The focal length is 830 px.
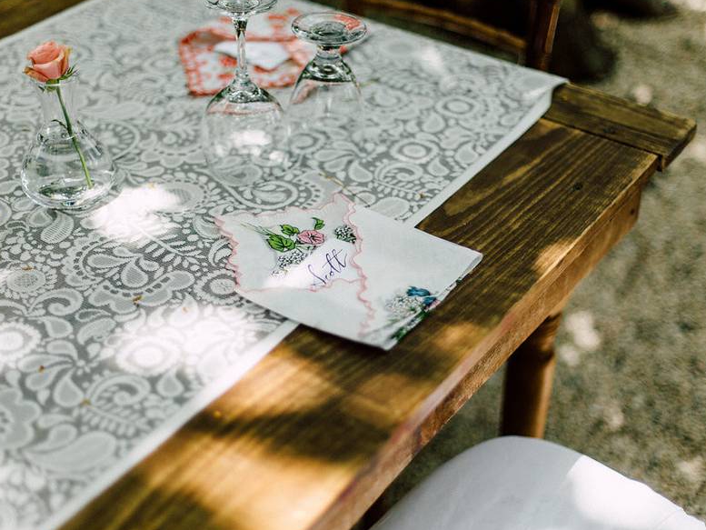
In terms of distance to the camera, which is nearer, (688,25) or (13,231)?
(13,231)

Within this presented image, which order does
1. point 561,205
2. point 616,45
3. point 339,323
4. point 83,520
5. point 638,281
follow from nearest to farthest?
point 83,520 → point 339,323 → point 561,205 → point 638,281 → point 616,45

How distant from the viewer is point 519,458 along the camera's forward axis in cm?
104

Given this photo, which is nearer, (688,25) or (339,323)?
(339,323)

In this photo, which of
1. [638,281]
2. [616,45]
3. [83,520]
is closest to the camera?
[83,520]

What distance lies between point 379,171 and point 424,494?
0.42 meters

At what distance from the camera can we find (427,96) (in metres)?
1.27

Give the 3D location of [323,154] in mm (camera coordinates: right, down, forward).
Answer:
(-42, -154, 1149)

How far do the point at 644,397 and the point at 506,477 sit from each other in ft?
3.21

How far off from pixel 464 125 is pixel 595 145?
186 millimetres

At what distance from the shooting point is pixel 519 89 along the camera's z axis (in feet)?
4.25

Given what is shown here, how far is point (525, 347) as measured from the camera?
4.32 ft

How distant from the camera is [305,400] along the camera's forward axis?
0.81 metres

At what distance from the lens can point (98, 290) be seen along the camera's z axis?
922 millimetres

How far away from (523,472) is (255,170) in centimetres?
51

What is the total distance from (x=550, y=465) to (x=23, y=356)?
2.07 ft

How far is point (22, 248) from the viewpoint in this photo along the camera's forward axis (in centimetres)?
98

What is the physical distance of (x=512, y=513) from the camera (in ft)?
3.20

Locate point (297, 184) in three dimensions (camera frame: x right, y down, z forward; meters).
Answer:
(-0.07, -0.11, 1.09)

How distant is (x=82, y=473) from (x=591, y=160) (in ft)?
2.52

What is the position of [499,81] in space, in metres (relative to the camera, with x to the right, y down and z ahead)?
(0.23, -0.29, 1.31)

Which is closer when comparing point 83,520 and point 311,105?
point 83,520

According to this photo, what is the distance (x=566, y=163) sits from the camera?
44.7 inches
